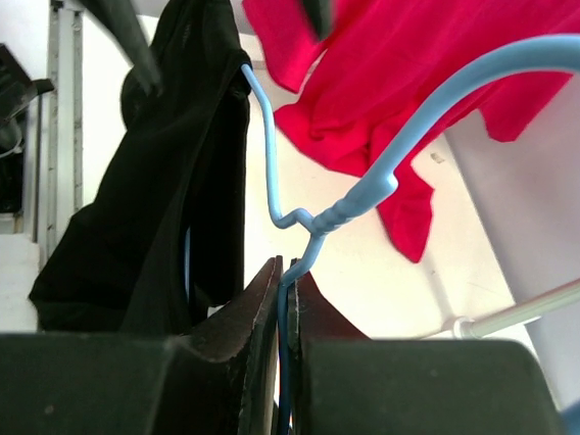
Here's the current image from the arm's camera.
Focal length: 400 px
Input: How far is the point at column 361, row 318 from where the picture was taken? Give it in cm. Just the number.
Output: 58.5
Input: camera to the point at column 63, row 109 distance pls
Give it in cm. Just the number.
Output: 57.5
Input: What depth does the camera see the point at column 296, row 36 at? Give it in cm. Just the number.
Output: 49.5
Input: Ranking the point at column 518, row 32 and the point at column 578, row 133 by distance from the camera, which comes out farther?
Output: point at column 578, row 133
Input: The point at column 62, row 127 is how far from the camera? Give it in cm. Just the number.
Output: 56.2
Input: The point at column 62, row 127 to the point at column 361, row 318, how far? Give it in cm. Just the number.
Output: 50.3
